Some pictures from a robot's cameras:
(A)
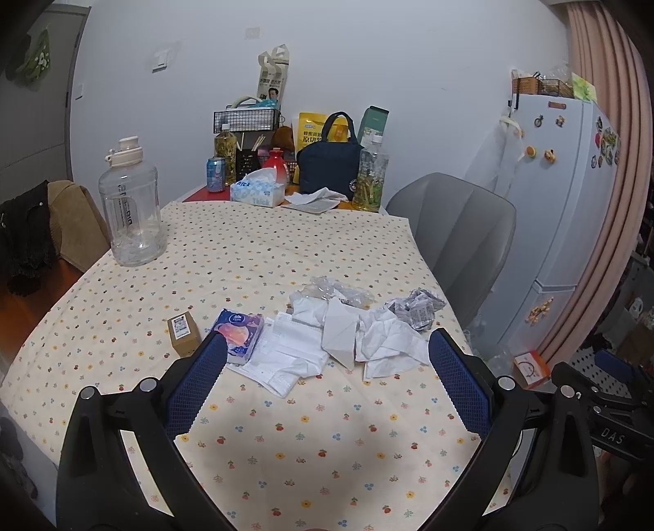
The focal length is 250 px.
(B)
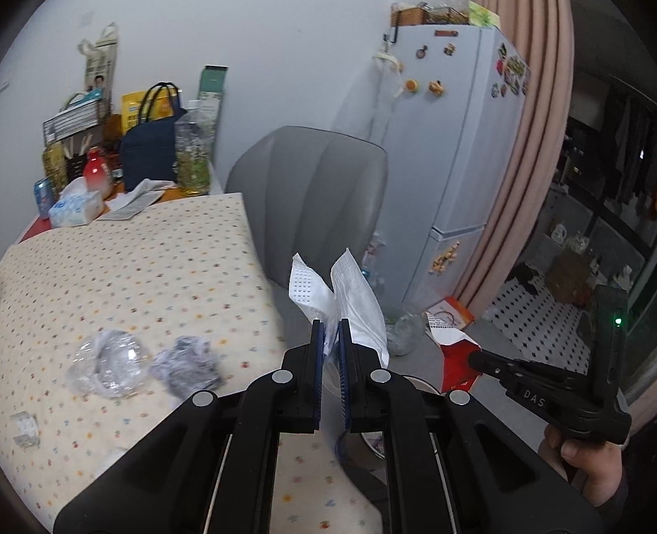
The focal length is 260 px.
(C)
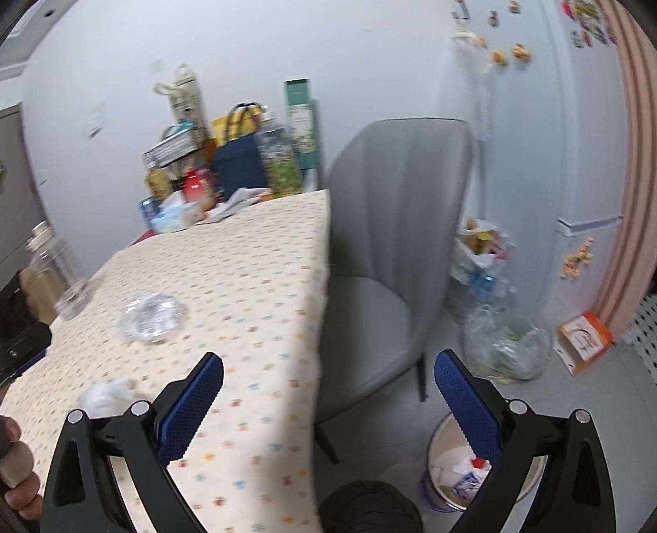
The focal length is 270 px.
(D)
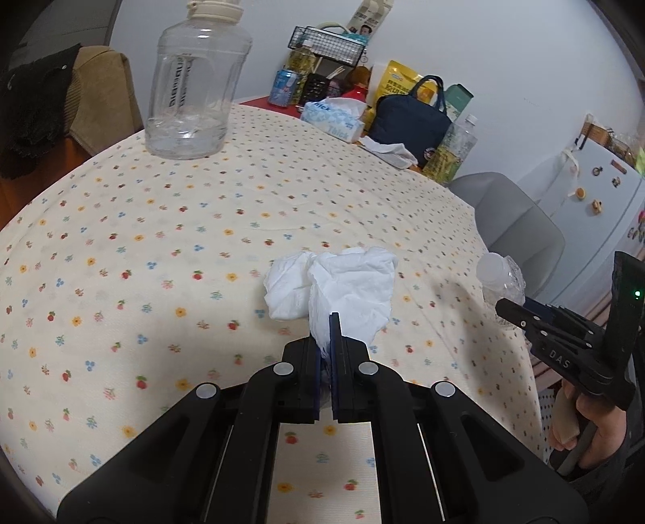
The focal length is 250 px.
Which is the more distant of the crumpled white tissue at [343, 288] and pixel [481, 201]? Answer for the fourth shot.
Pixel [481, 201] sits farther back.
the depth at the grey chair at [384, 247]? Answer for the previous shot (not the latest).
Looks like 72.7cm.
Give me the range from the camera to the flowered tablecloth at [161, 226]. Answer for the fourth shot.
About 18.0cm from the camera.
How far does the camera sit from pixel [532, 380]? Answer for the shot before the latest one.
Looks like 74.7cm.
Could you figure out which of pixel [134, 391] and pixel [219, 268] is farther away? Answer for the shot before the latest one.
My answer is pixel [219, 268].
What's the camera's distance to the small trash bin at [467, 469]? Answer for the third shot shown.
Its depth is about 45.8cm.
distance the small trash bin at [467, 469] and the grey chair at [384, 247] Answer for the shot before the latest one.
roughly 65.3cm
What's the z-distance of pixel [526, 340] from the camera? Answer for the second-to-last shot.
Looks like 68.1cm.
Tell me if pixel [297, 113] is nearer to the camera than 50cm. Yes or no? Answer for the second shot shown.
no
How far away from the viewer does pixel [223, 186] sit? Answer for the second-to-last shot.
About 73.5cm from the camera.
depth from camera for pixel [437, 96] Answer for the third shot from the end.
Roughly 73.9cm from the viewpoint.
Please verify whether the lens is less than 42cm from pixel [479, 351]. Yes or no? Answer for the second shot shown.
yes
